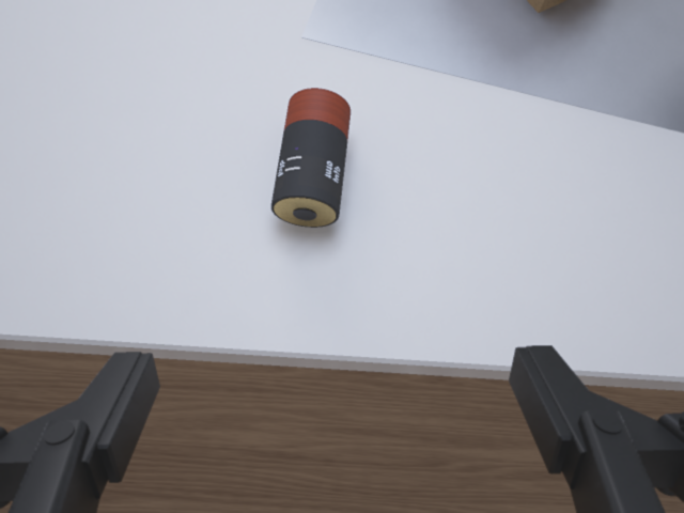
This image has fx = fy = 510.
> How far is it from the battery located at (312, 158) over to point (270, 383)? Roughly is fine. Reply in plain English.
The battery located at (312, 158) and point (270, 383) sit about 95 centimetres from each other.
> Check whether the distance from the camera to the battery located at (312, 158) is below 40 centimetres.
Yes
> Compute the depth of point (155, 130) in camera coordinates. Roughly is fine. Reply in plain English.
The range from the camera to point (155, 130) is 28 centimetres.
